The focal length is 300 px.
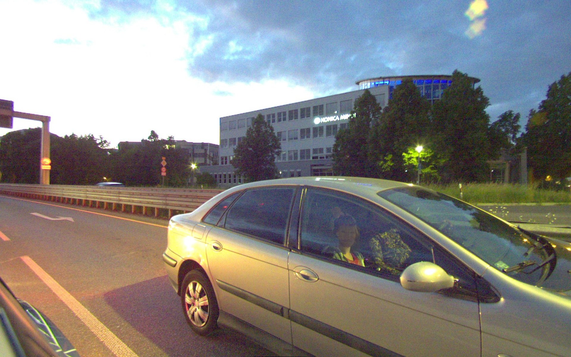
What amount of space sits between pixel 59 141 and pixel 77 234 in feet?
181

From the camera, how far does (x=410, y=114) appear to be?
2867cm

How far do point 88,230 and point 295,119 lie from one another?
157 feet

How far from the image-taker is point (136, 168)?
62215 mm

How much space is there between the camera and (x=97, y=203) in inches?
614

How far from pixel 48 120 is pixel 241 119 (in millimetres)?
39271

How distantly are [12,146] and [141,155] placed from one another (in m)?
30.1

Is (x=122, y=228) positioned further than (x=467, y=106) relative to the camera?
No

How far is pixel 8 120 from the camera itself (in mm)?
23883

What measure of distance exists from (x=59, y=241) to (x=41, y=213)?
322 inches

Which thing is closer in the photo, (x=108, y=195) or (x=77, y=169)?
(x=108, y=195)

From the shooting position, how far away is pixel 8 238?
7837mm

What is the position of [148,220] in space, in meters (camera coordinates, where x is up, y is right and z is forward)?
(-1.54, -4.83, 10.80)

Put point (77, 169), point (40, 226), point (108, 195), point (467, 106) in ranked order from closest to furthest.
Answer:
point (40, 226)
point (108, 195)
point (467, 106)
point (77, 169)

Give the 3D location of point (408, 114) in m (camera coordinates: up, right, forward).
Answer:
(5.66, 11.69, 27.26)

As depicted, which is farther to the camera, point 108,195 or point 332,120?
point 332,120

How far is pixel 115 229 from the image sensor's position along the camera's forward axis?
9.03 m

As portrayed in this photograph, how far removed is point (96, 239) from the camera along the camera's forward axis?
7675 millimetres

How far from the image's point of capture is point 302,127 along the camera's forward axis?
5310cm

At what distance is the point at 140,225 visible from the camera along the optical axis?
985 cm

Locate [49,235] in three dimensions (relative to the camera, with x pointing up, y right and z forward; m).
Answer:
(-1.57, -6.42, 8.23)

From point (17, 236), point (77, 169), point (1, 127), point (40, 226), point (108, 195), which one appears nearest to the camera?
point (17, 236)

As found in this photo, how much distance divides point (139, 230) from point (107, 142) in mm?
71568
